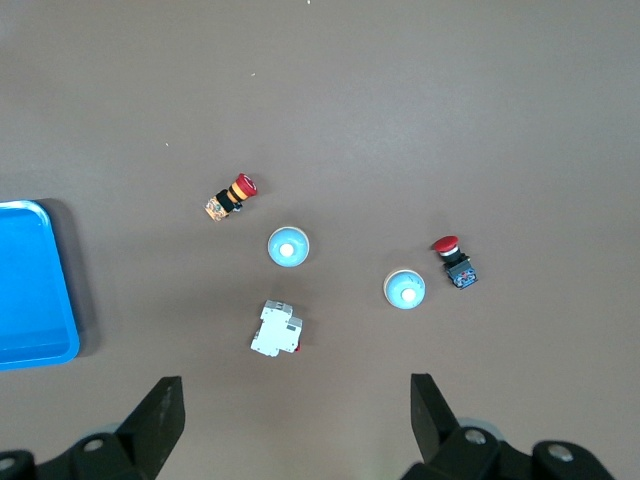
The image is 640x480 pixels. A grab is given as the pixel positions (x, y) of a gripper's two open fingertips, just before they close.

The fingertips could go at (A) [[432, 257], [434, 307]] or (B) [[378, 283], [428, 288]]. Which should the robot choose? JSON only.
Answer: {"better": "B", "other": "misses"}

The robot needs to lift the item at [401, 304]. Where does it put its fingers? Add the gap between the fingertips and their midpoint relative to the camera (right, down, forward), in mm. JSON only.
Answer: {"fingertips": [[382, 301], [425, 272]], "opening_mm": 80, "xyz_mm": [128, 72, 611]}

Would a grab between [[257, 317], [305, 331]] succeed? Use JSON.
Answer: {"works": true}

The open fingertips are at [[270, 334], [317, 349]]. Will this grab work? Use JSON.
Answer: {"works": false, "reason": "finger_hits_object"}

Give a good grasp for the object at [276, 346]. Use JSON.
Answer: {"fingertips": [[255, 319], [306, 335]]}

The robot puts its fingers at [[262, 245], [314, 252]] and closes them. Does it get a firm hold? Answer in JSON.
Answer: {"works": true}

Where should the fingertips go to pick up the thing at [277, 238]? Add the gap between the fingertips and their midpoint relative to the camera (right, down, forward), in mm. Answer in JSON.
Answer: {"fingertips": [[263, 244], [314, 245]], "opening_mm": 78, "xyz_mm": [-52, 5, 601]}

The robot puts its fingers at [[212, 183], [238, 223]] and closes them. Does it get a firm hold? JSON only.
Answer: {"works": true}

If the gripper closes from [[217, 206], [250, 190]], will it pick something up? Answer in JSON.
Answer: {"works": false, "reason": "too_narrow"}

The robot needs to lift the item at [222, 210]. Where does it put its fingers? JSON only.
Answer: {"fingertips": [[221, 183], [246, 212]]}

